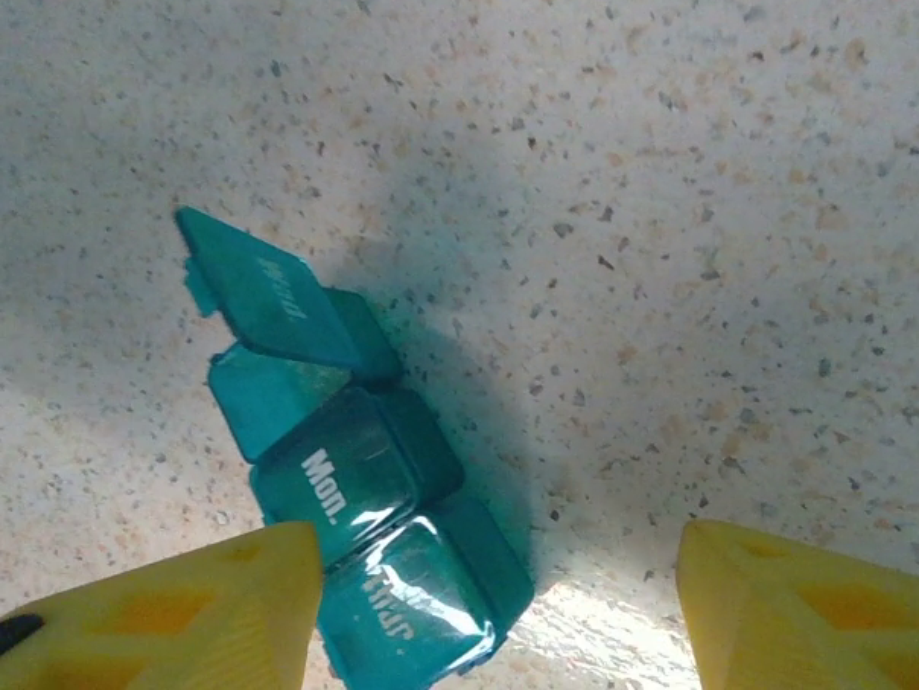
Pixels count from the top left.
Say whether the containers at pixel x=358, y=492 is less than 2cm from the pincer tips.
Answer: No
